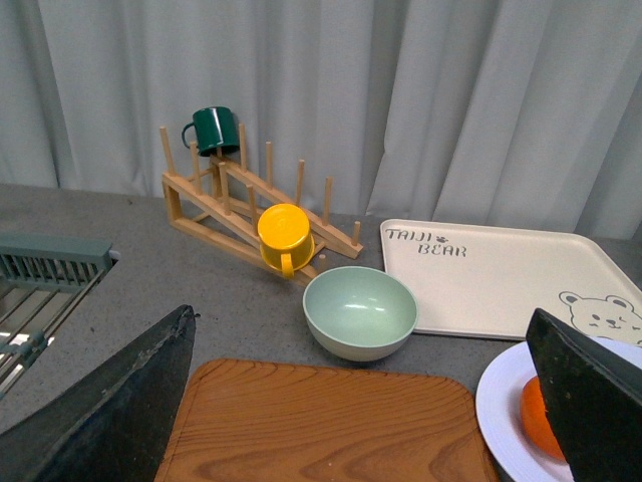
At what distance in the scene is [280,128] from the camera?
698 mm

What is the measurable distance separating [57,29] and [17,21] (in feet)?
0.276

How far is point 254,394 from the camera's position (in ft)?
1.364

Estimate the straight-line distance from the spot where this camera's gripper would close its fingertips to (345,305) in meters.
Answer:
0.432

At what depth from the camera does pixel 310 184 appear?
73.7 cm

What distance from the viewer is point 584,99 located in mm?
620

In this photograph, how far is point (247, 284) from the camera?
58.2cm

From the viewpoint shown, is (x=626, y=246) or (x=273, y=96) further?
(x=626, y=246)

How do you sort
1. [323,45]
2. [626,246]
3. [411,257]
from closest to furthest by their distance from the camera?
[323,45], [411,257], [626,246]

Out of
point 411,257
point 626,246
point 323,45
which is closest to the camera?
point 323,45

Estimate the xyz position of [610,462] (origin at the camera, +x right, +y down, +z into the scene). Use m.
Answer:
(0.054, 0.040, 0.074)

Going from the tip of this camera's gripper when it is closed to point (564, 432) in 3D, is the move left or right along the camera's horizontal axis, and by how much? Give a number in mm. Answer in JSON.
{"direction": "right", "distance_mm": 42}

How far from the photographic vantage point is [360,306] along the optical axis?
1.740 ft

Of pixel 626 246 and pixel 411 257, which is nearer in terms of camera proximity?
pixel 411 257

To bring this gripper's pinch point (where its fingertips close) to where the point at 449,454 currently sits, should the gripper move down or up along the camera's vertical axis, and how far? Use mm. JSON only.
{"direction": "down", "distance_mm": 177}

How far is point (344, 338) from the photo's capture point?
490mm

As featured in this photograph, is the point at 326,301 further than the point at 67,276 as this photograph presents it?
No

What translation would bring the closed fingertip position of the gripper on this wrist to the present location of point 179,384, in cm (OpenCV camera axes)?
(-4.2, 1.3, -1.2)

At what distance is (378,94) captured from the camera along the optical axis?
65.8 cm

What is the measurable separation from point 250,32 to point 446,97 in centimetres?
32.9

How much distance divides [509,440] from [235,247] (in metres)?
0.444

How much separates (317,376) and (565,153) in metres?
0.557

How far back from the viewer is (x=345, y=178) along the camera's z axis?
28.48 inches

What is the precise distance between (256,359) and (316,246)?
242 mm

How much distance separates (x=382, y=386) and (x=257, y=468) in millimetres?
154

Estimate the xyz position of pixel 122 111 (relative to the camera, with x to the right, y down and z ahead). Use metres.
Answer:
(-0.351, -0.240, 0.706)

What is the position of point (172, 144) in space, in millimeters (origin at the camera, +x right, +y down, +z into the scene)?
(-272, -188, 730)
